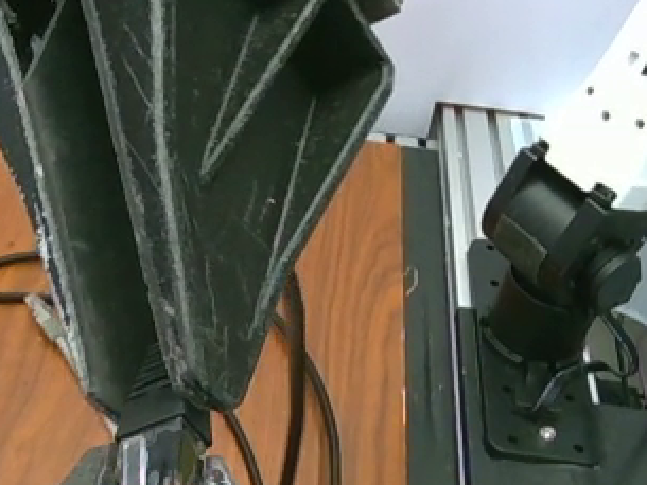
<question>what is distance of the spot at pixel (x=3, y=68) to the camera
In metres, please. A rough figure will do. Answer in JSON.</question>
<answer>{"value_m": 0.14}</answer>
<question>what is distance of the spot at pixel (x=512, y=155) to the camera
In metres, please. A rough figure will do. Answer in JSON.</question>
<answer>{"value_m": 0.77}</answer>
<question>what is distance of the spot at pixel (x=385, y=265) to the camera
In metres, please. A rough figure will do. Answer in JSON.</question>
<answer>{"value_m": 0.64}</answer>
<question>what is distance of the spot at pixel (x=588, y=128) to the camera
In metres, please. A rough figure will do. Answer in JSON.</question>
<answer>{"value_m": 0.48}</answer>
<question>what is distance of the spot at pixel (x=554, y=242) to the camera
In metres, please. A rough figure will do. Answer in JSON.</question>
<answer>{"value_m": 0.49}</answer>
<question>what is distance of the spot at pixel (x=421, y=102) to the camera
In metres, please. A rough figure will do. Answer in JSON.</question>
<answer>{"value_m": 0.82}</answer>
